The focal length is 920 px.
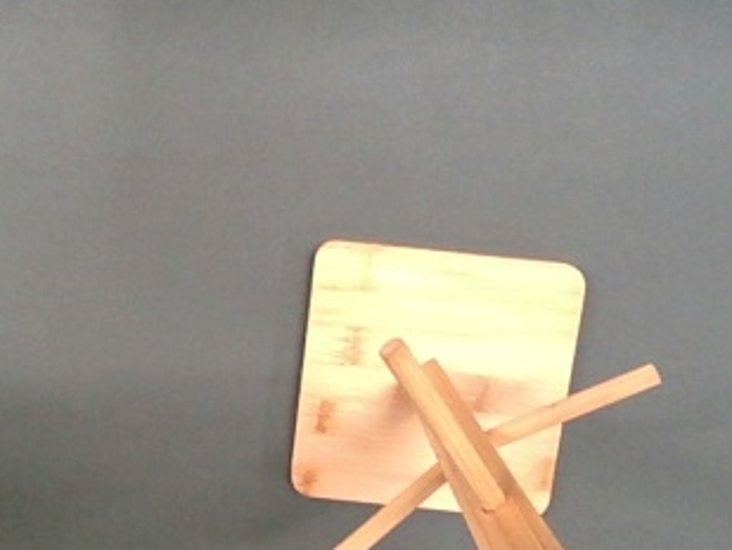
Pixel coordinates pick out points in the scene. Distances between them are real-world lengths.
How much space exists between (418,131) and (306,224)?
8.5cm

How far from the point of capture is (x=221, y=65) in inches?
21.17

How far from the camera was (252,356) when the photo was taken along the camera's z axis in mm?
563

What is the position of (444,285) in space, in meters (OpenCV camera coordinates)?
(0.045, 0.007, 0.558)

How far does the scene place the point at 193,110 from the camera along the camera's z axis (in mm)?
540

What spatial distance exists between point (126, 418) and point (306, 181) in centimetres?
18.5

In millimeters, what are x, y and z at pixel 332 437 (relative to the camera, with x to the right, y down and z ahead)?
(-21, 100, 564)

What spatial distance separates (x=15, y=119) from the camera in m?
0.530

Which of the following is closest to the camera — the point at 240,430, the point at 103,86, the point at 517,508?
the point at 517,508

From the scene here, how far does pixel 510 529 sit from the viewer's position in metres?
0.330

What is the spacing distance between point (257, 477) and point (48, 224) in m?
0.205

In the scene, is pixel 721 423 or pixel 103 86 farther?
pixel 721 423

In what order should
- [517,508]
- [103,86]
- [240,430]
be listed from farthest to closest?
[240,430] → [103,86] → [517,508]

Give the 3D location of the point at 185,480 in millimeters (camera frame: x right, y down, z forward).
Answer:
(-115, 131, 570)

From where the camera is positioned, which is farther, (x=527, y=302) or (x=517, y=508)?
(x=527, y=302)

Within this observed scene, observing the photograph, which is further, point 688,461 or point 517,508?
point 688,461

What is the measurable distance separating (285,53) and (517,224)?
0.562 ft

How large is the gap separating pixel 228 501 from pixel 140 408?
0.082 m

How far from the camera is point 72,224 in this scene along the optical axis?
0.542 meters

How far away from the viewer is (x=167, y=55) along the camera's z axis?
53.4 cm

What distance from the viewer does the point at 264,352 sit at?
0.564 metres

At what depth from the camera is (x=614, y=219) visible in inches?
22.57

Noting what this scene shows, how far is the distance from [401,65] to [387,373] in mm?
182
